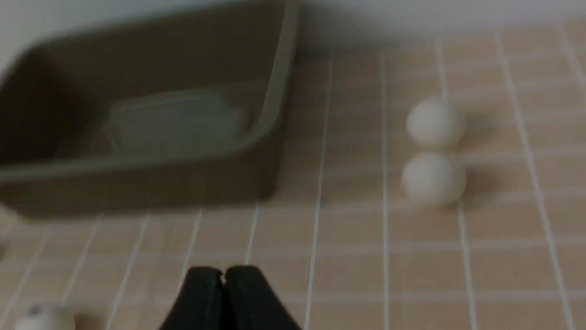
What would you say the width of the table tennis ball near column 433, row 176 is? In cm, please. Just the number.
3.9
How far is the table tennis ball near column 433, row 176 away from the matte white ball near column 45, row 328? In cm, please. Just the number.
27.5
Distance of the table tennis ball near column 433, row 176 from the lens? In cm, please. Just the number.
40.1
